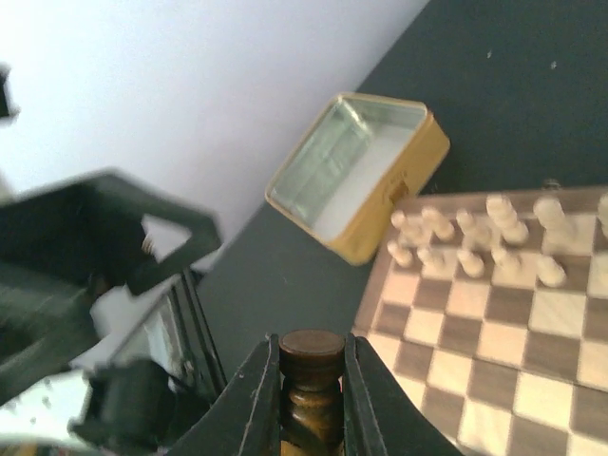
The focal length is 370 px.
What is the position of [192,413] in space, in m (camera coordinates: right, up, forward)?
(-0.122, -0.210, 0.419)

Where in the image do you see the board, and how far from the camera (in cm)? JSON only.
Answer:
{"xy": [495, 318], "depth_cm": 27.4}

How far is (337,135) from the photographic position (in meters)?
0.549

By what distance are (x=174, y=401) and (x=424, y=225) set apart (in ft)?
1.070

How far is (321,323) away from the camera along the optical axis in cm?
41.9

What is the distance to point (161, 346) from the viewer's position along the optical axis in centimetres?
62.1

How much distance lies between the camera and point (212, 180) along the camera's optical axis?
64.5 centimetres

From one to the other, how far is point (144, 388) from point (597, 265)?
0.403 meters

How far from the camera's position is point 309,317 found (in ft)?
1.428

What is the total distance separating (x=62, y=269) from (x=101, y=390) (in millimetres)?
254

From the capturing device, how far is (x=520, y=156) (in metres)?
0.352

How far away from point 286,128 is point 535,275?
1.585 ft

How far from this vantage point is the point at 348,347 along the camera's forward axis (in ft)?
0.272

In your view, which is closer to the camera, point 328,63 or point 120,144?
point 120,144

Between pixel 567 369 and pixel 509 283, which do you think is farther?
pixel 509 283

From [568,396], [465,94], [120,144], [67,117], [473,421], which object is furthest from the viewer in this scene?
[120,144]

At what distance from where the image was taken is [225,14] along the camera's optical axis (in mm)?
541

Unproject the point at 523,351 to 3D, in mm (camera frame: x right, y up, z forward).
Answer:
(153, -84, 252)
